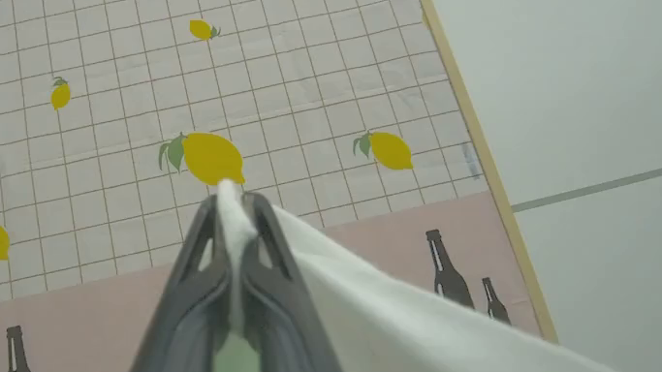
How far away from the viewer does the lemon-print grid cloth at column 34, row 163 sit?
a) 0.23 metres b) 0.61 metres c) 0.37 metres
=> b
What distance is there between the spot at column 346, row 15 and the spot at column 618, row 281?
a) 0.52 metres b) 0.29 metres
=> a
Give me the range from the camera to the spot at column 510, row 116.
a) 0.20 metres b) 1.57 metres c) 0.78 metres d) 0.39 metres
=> c
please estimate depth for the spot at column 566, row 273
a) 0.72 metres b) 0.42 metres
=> a
